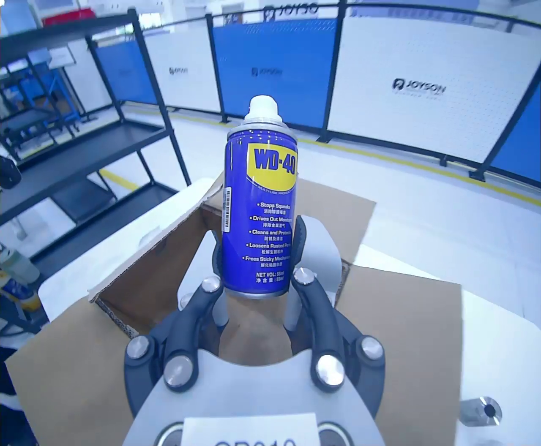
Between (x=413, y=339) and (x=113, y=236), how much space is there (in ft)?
2.274

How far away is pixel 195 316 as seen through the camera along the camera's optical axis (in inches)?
2.99

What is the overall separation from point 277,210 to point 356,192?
1.715 metres

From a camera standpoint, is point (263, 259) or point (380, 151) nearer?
point (263, 259)

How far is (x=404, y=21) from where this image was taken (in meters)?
1.394

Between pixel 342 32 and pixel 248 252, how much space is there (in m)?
2.378

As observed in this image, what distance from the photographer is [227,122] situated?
2.742m

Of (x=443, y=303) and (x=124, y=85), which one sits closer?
(x=443, y=303)

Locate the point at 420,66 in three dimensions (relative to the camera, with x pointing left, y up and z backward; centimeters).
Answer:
(-126.0, 127.0, -152.1)

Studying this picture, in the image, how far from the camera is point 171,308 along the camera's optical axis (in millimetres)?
429

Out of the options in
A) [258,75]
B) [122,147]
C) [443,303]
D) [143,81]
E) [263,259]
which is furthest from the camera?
[143,81]

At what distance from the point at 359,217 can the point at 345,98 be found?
2165mm

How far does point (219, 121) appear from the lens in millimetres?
2800

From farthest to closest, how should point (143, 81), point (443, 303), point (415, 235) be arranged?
point (143, 81) → point (415, 235) → point (443, 303)

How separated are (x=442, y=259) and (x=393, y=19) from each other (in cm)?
182.4

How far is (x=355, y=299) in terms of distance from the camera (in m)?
0.249

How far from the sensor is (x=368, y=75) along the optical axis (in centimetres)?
175.6

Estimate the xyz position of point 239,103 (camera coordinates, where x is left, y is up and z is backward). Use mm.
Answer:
(340, 1564, -2651)

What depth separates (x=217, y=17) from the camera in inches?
82.05

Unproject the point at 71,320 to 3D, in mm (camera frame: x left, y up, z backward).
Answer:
(247, -124, -252)

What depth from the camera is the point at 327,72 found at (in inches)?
75.14

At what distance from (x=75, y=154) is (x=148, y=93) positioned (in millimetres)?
3344

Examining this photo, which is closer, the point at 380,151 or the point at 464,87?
the point at 464,87
